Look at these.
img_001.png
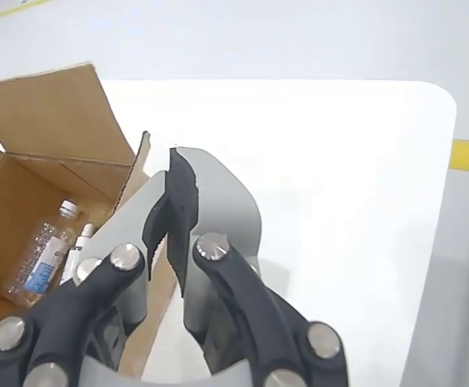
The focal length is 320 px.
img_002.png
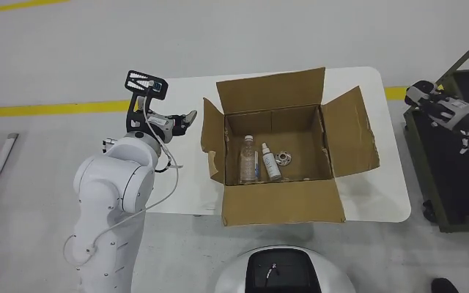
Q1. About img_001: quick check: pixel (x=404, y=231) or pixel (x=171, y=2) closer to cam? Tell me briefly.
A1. Pixel (x=404, y=231), I think.

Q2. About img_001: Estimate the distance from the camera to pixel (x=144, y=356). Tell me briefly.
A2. Maybe 39.5 cm.

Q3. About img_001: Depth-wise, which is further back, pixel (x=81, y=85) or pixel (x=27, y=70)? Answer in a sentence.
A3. Pixel (x=27, y=70) is more distant.

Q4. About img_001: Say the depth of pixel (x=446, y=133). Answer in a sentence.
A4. The camera is 41.7 cm from pixel (x=446, y=133).

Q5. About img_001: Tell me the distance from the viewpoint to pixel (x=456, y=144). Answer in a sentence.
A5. The depth is 108.0 cm.

